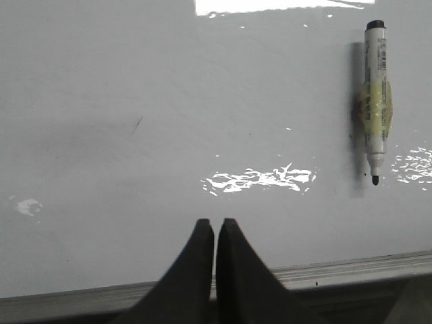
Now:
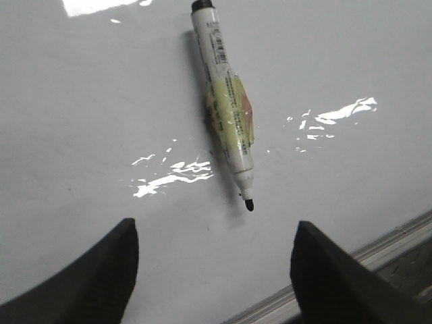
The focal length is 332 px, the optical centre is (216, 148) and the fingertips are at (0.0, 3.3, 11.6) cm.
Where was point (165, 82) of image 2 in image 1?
[330, 76]
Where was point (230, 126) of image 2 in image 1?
[377, 117]
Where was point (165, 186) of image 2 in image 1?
[307, 154]
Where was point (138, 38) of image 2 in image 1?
[318, 40]
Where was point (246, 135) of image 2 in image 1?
[387, 127]
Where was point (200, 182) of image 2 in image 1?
[336, 157]
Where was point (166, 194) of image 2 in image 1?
[307, 159]
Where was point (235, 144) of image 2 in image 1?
[377, 132]
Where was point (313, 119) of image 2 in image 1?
out of view
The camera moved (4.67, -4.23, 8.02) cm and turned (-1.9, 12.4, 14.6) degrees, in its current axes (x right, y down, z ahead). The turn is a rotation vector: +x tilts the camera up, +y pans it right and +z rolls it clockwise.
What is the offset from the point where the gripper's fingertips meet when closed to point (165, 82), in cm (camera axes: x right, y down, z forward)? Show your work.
In image 1: (330, 76)
Lens distortion: small
Corrected for the turn = (330, 76) rotated by (1.9, -12.4, -14.6) degrees = (233, 51)
Disparity in x = 233 - 165 = 68 px
Pixels from centre = 233 - 216 = 17 px
Depth = (focal length * move right - pixels from centre * move ahead) / disparity = (332 * 4.67 - 17 * 8.02) / 68 = (1550.44 - 136.34) / 68 = 1414.1 / 68 = 20.8 cm
Right of the camera = (x - centre x) * depth / focal length = (165 - 216) * 20.8 / 332 = -3.2 cm
Down from the camera = (y - centre y) * depth / focal length = (82 - 148) * 20.8 / 332 = -4.1 cm
Offset = (right, down, depth) - fingertips = (-3.2, -4.1, 20.8) - (0.0, 3.3, 11.6) = (-3.2, -7.4, 9.2) cm
Between the fingers? no
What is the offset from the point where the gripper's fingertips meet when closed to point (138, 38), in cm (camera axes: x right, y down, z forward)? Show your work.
In image 1: (318, 40)
Lens distortion: small
Corrected for the turn = (318, 40) rotated by (1.9, -12.4, -14.6) degrees = (214, 19)
Disparity in x = 214 - 138 = 76 px
Pixels from centre = 214 - 216 = -2 px
Depth = (focal length * move right - pixels from centre * move ahead) / disparity = (332 * 4.67 - (-2) * 8.02) / 76 = (1550.44 - (-16.04)) / 76 = 1566.48 / 76 = 20.6 cm
Right of the camera = (x - centre x) * depth / focal length = (138 - 216) * 20.6 / 332 = -4.8 cm
Down from the camera = (y - centre y) * depth / focal length = (38 - 148) * 20.6 / 332 = -6.8 cm
Offset = (right, down, depth) - fingertips = (-4.8, -6.8, 20.6) - (0.0, 3.3, 11.6) = (-4.8, -10.1, 9.0) cm
Between the fingers? no
